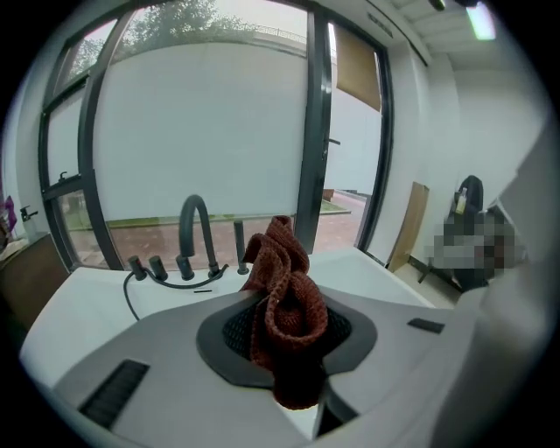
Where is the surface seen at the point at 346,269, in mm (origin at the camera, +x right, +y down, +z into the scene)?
(291, 210, 540)

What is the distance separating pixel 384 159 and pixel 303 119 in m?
0.930

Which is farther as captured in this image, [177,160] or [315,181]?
[315,181]

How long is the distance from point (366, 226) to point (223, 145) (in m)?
1.507

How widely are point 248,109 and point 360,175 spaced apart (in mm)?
1017

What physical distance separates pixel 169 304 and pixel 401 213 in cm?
176.3

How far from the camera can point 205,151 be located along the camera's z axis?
0.649m

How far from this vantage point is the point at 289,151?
0.810 m

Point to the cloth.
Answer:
[284,306]

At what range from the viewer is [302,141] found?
0.807 meters

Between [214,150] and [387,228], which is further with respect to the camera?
[387,228]

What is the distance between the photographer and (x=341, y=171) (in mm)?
964

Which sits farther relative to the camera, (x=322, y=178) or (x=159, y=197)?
(x=322, y=178)

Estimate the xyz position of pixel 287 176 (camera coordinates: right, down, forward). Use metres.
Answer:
(0.043, -0.321, 0.871)

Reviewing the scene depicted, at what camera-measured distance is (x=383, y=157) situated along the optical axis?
1.042 meters

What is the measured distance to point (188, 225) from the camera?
0.664 feet

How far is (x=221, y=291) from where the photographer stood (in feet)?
1.380

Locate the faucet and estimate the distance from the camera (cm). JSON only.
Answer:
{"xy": [187, 229], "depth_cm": 19.9}

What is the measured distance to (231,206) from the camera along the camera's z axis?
0.827 m
